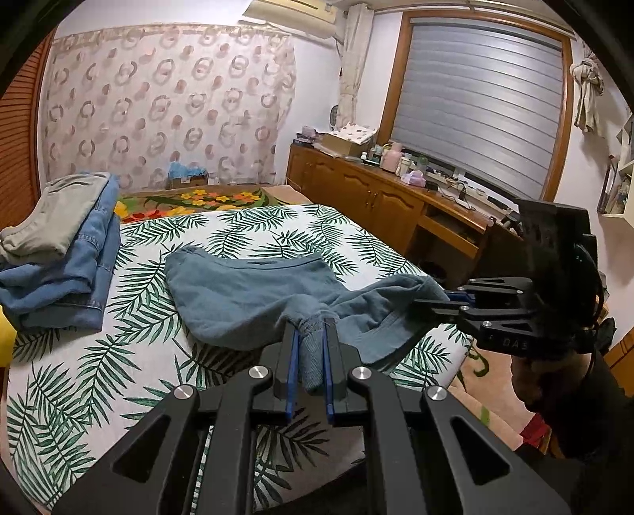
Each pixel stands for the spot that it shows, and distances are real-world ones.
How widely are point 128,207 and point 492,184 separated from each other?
2160mm

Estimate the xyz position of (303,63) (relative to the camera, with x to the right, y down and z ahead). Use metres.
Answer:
(-0.066, -1.862, 1.680)

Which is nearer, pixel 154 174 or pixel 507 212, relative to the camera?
pixel 507 212

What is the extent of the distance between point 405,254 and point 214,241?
4.391 feet

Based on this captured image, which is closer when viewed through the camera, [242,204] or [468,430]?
[468,430]

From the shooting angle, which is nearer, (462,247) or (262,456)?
(262,456)

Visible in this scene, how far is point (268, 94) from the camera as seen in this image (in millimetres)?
1726

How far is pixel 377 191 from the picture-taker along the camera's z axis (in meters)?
1.533

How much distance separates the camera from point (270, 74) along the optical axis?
1.612 m

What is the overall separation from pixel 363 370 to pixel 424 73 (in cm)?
219.1

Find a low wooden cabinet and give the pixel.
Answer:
[377,206]

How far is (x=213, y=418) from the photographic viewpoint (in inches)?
2.43

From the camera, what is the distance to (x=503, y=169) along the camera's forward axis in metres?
1.146

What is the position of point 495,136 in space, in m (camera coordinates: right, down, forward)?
(1.231, -0.871, 1.108)

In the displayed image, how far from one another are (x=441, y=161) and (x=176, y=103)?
2.084 metres

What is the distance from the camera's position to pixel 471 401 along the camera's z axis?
43.3 centimetres

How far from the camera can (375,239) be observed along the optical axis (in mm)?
511

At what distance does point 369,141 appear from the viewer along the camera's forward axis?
70.67 inches

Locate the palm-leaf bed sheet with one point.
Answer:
(79, 376)
